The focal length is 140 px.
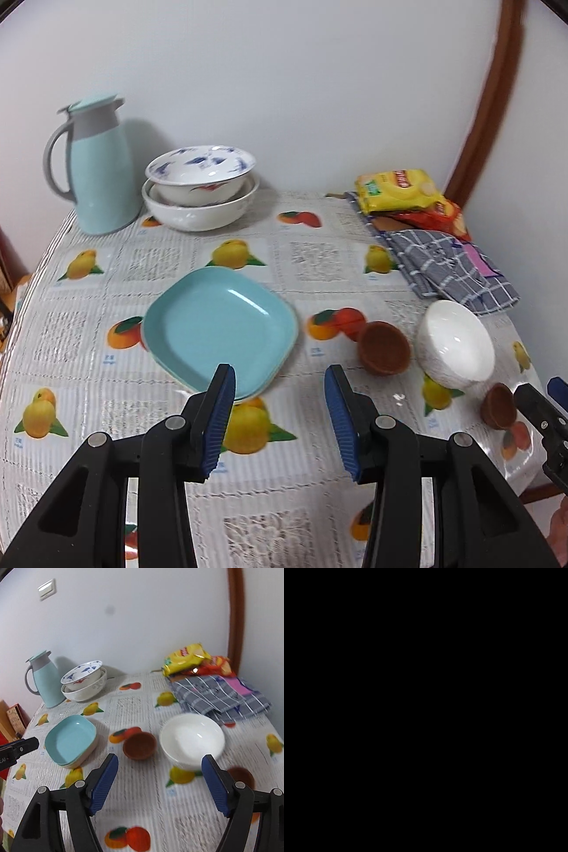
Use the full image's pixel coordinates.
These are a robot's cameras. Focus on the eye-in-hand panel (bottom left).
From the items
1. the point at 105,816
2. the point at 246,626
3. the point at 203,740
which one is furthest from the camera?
the point at 246,626

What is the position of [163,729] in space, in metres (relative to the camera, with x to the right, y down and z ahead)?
(0.042, 0.036, 0.267)

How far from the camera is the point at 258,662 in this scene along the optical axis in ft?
1.33

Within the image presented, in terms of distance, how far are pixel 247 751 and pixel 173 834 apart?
0.757 feet

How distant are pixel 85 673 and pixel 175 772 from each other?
529 millimetres

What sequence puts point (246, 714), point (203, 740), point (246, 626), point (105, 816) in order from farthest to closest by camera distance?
point (246, 626)
point (246, 714)
point (203, 740)
point (105, 816)

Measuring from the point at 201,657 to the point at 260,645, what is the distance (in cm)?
27.4

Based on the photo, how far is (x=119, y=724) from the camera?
0.38 meters

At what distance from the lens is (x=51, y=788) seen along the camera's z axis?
252mm

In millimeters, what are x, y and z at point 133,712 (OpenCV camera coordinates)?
(-24, 5, 410)

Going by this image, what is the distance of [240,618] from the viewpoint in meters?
0.41

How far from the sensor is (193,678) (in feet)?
1.36

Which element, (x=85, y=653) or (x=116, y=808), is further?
(x=85, y=653)

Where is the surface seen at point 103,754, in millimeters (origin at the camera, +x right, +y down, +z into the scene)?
(-93, 104, 313)

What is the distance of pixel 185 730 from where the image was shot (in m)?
0.28

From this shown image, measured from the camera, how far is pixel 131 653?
575 mm

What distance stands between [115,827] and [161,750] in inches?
7.41

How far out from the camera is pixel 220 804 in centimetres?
5.8

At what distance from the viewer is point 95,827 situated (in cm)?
18.4

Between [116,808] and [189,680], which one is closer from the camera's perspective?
[116,808]

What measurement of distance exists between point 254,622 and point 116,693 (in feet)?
2.06

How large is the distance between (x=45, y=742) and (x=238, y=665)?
82.7cm

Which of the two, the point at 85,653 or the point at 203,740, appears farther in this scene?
the point at 85,653
